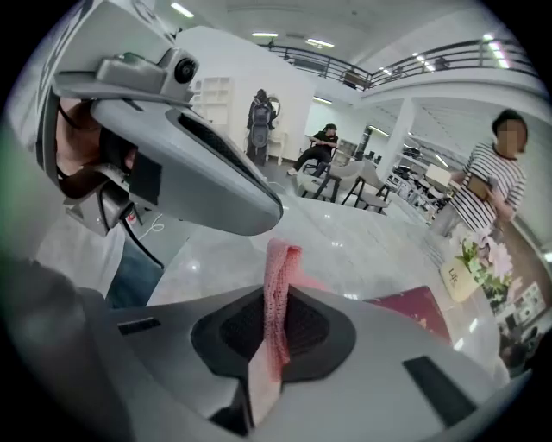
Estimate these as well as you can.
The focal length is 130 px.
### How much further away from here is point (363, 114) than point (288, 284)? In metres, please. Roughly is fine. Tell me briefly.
by 3.0 meters

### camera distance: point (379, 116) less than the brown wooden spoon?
The camera can't see the brown wooden spoon from here.

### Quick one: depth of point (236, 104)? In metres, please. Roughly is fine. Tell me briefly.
About 2.4 meters from the camera.

